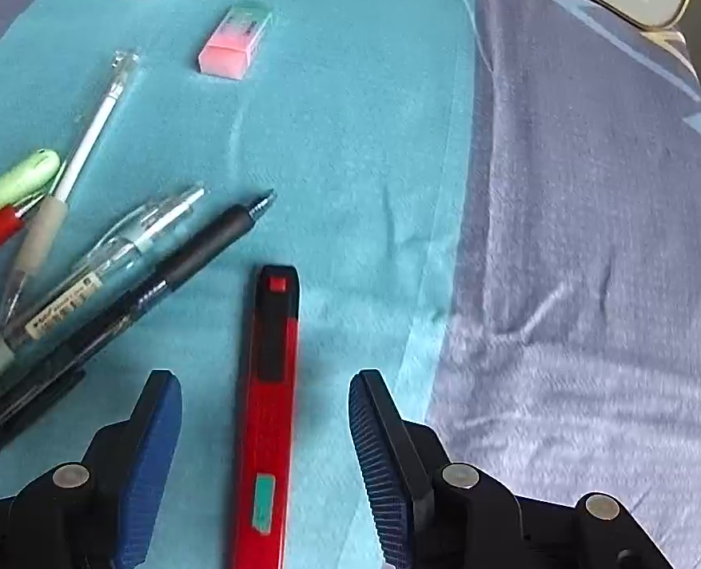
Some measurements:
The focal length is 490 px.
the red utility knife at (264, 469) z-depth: 12.7 centimeters
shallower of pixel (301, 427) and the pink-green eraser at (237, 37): Pixel (301, 427)
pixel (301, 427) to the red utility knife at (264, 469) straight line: 1.8 centimeters
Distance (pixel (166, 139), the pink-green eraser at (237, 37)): 5.7 centimeters
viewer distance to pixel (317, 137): 18.3 centimeters
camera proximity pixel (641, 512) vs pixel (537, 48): Pixel (641, 512)
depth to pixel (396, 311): 15.6 centimeters
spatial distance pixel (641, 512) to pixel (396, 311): 11.6 centimeters
